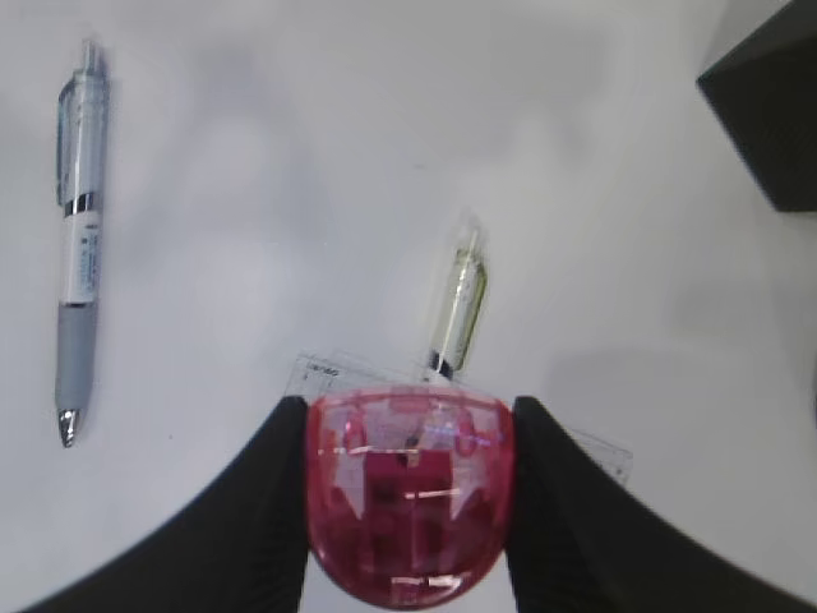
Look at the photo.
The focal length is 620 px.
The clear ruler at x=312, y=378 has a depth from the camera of 26 centimetres.
